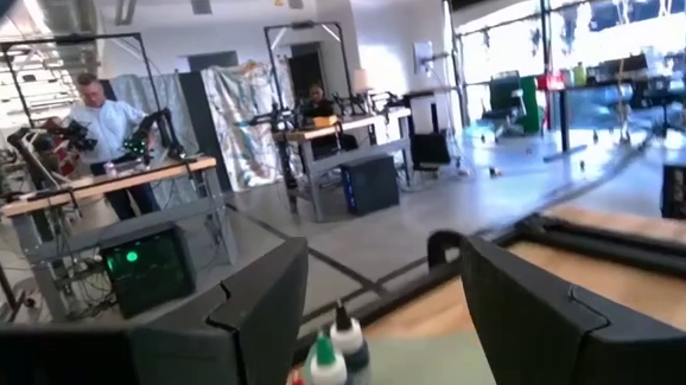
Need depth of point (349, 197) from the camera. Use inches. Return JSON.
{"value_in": 137.5}
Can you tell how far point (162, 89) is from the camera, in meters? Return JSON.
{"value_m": 4.074}
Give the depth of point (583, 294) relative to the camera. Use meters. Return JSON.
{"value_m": 0.068}
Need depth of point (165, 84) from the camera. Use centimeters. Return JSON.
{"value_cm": 409.0}
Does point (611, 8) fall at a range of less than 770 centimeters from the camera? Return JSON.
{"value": true}
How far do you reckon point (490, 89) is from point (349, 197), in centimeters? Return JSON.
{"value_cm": 271.4}
